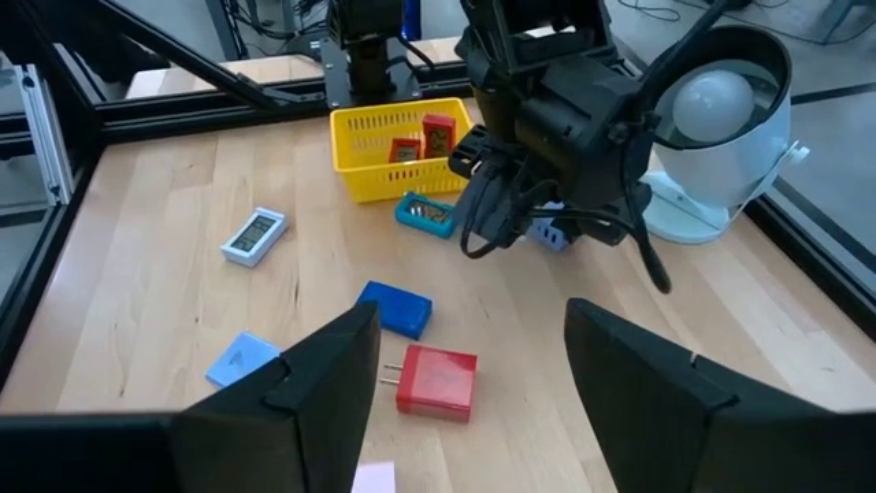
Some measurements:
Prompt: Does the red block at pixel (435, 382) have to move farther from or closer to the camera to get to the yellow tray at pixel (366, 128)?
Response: farther

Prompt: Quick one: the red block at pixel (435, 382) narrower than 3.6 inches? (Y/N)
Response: Y

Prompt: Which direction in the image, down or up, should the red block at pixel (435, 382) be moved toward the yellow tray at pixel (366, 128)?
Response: up

